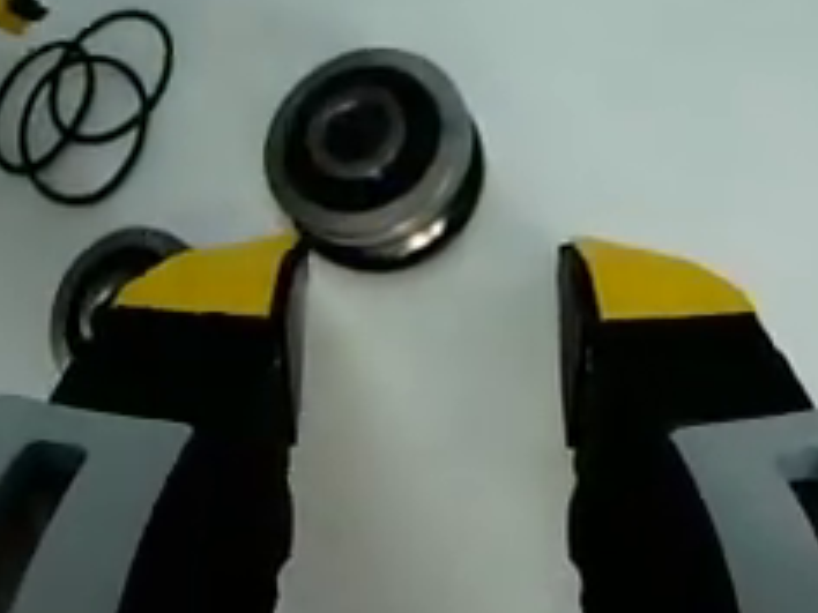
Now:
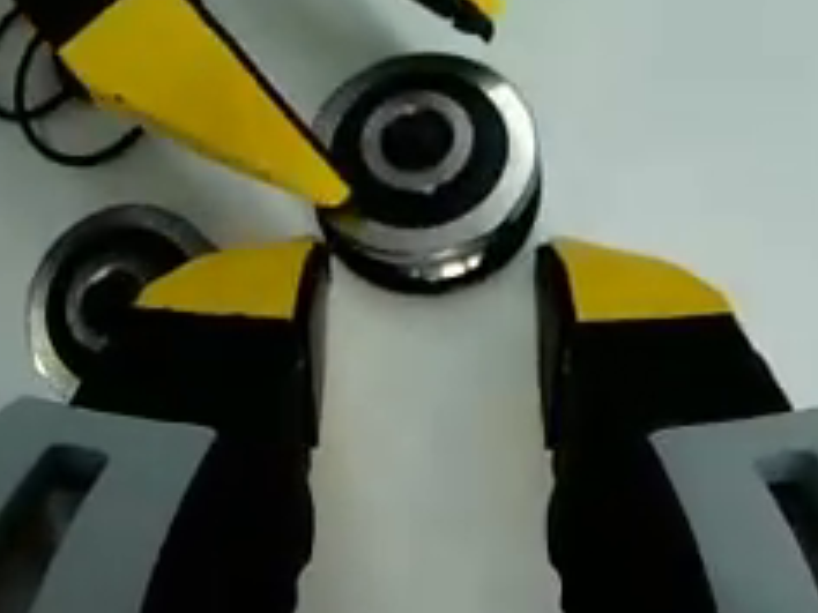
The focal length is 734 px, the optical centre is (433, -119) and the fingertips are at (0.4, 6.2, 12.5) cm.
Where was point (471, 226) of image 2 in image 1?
[417, 201]
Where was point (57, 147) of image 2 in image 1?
[63, 190]
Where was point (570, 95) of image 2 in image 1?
[511, 65]
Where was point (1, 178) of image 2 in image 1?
[15, 225]
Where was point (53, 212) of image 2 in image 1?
[64, 248]
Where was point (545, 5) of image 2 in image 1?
out of view
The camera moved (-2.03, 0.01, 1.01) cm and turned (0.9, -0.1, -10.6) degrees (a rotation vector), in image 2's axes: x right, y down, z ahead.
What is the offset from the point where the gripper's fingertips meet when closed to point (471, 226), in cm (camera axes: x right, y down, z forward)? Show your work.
Same point in image 1: (417, 201)
Lens distortion: too large to triangulate
Depth ≈ 11.2 cm
Right of the camera ≈ 0.6 cm
Down from the camera ≈ 5.7 cm
Offset = (right, down, depth) - fingertips = (0.6, 5.7, 11.2) - (0.4, 6.2, 12.5) = (0.2, -0.5, -1.3) cm
Is that point where the fingertips would close? yes
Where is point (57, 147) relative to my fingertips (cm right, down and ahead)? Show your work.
Same point in image 1: (63, 190)
Lens distortion: too large to triangulate
Depth ≈ 14.9 cm
Right of the camera ≈ -8.9 cm
Down from the camera ≈ 6.3 cm
Offset = (right, down, depth) - fingertips = (-8.9, 6.3, 14.9) - (0.4, 6.2, 12.5) = (-9.3, 0.1, 2.4) cm
Is that point where the fingertips would close? no
